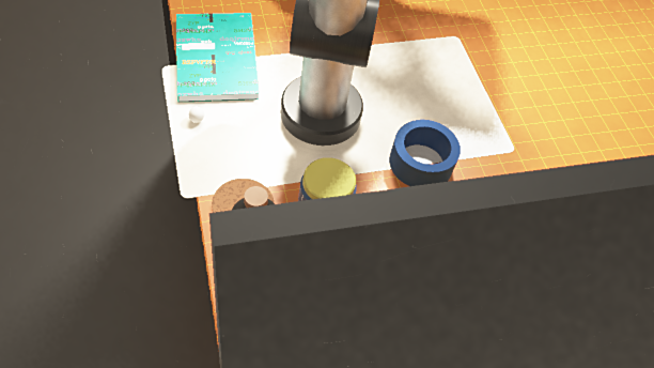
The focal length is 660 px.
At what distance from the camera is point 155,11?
2.24m

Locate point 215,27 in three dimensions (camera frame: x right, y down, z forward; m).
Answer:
(-0.204, -0.285, 1.203)

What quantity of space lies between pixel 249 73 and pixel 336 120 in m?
0.18

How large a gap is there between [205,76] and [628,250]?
82.4 cm

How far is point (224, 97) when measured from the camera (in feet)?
3.68

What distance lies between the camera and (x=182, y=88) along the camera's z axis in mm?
1110

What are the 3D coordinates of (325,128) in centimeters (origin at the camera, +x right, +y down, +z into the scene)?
(-0.3, -8.9, 106.8)

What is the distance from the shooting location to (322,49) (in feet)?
3.08

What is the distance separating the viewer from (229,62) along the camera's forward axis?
115.6 cm

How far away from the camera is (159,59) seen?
6.934ft

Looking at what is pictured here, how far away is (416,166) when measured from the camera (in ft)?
3.37

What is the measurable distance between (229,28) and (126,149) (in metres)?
0.82

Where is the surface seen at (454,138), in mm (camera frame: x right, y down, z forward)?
(204, -73, 1069)

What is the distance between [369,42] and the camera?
3.029 ft

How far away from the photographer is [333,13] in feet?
2.87

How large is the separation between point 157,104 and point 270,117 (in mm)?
993
